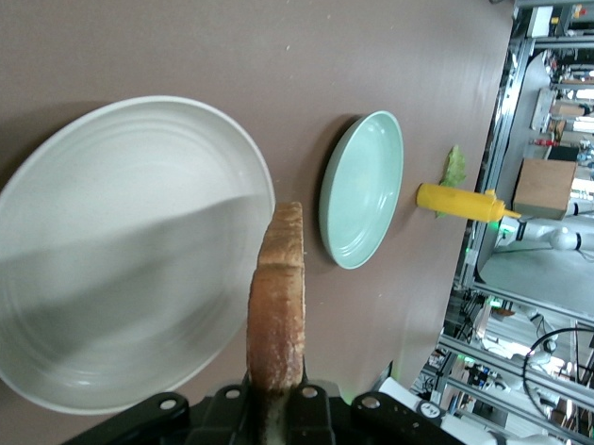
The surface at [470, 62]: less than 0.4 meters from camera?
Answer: no
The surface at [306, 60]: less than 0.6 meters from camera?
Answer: yes
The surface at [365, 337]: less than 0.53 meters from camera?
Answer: no
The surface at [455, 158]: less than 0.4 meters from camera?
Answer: no
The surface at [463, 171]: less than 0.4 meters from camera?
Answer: no
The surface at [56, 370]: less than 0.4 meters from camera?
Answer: yes
